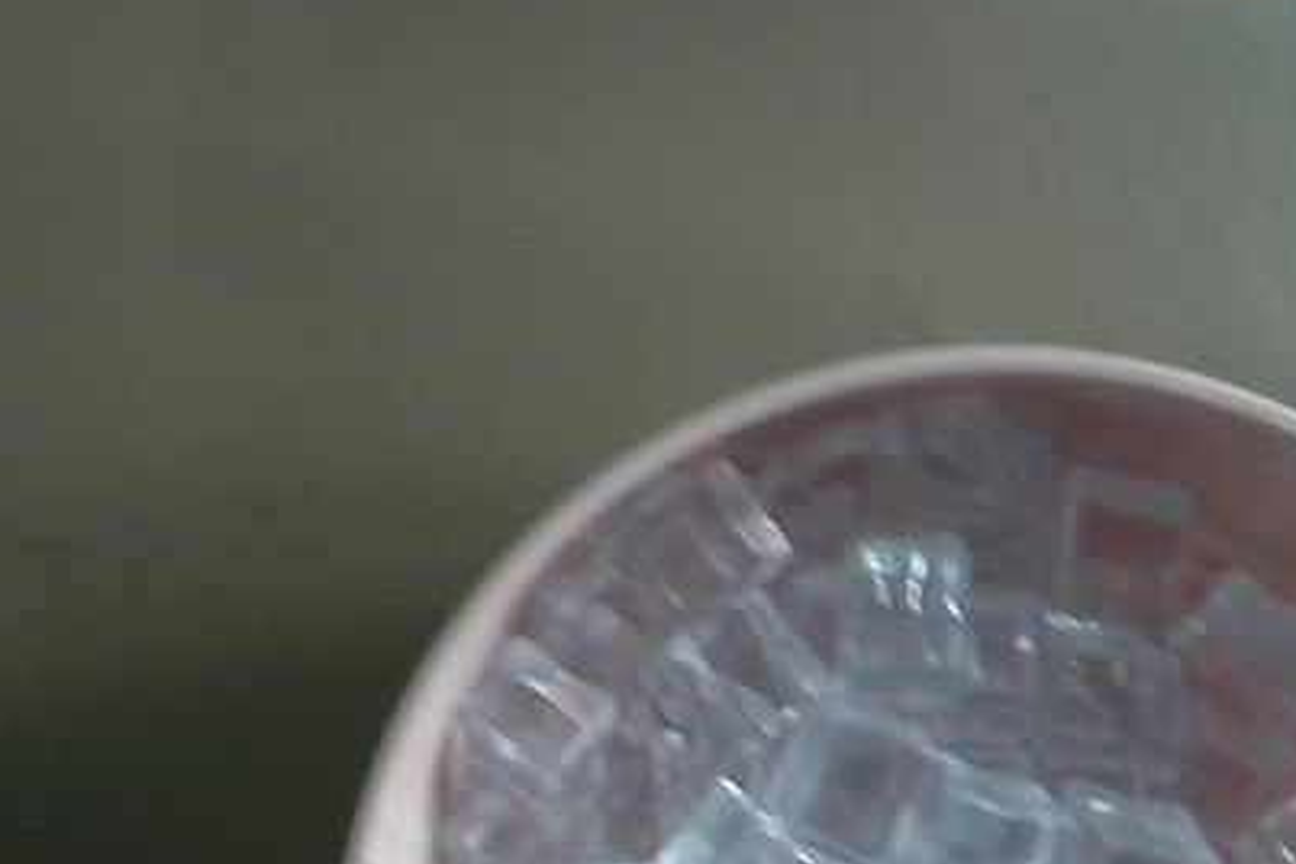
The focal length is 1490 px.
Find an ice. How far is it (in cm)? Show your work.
Pixel: (1126, 527)
Edge pixels: (1061, 545), (1189, 554)
Size in the image = sqrt((1189 - 1061)^2 + (554 - 545)^2) = 128 px
True size ≈ 2.2 cm
Distance = focal length * true size / size in the image = 1490 * 2.2 / 128 = 25.6 cm
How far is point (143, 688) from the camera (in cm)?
34.3
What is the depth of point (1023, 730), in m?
0.273
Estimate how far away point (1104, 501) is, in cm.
26.6
